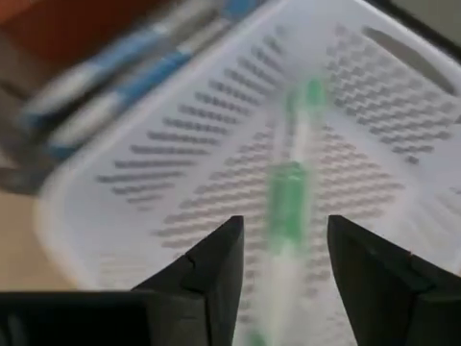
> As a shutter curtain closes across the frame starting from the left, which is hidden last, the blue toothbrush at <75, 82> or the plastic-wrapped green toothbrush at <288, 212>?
the plastic-wrapped green toothbrush
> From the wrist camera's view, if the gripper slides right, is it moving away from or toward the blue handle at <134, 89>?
away from
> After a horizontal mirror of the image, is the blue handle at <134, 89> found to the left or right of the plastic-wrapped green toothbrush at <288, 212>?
right
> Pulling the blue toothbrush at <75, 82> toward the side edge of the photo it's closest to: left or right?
left
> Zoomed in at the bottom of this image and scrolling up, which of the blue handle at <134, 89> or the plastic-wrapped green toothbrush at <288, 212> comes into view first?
the plastic-wrapped green toothbrush
